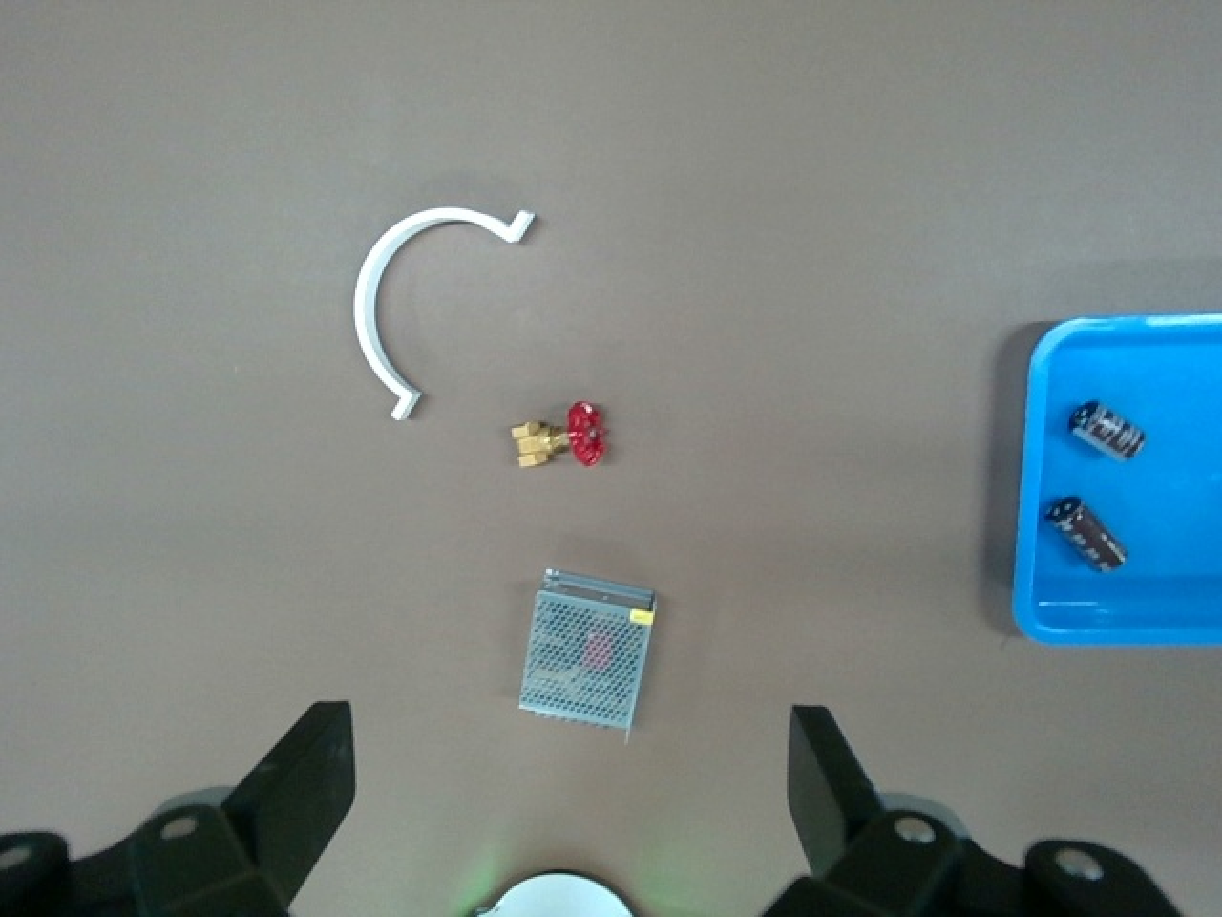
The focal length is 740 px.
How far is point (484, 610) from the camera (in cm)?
66.1
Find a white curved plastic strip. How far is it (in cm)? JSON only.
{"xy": [422, 220], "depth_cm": 58.3}
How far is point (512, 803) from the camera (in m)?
0.69
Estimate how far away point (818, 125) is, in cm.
57.1
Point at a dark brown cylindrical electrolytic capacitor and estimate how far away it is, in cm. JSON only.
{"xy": [1066, 514], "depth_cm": 59.1}
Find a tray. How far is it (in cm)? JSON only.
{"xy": [1152, 367], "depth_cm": 58.5}
